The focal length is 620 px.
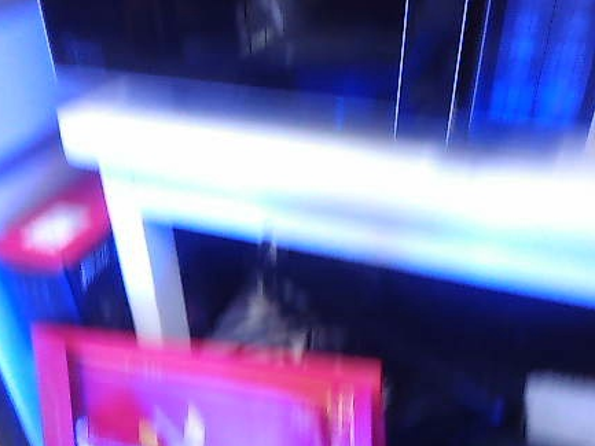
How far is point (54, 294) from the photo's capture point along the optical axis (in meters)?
0.669

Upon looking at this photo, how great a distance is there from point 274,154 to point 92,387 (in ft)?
1.107

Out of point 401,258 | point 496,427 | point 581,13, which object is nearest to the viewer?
point 581,13

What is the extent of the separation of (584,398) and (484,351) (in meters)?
0.151

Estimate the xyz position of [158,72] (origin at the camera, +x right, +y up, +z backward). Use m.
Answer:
(-0.119, 0.129, -0.538)

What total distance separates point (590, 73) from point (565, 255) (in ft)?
0.417

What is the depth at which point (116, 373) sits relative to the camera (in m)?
0.630

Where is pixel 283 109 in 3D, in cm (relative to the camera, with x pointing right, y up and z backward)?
(-1.1, 9.2, -51.4)

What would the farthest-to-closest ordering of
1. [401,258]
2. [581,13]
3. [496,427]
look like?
[496,427] > [401,258] > [581,13]

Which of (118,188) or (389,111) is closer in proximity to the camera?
(389,111)

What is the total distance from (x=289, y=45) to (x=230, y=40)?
0.051m

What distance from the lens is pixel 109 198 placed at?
24.96 inches

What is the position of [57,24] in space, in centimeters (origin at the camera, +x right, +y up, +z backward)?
(-21.2, 17.5, -55.1)

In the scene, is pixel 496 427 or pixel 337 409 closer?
pixel 337 409

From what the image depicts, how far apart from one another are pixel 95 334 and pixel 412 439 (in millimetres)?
382

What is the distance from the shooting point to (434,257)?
0.517 m

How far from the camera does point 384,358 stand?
770 millimetres

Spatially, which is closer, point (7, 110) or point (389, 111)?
point (389, 111)

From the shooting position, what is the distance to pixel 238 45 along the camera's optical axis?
497mm

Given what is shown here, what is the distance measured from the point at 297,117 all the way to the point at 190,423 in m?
0.317

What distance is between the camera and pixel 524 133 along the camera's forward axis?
44.7cm

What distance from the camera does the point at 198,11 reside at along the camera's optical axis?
0.495 m

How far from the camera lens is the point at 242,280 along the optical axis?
925mm
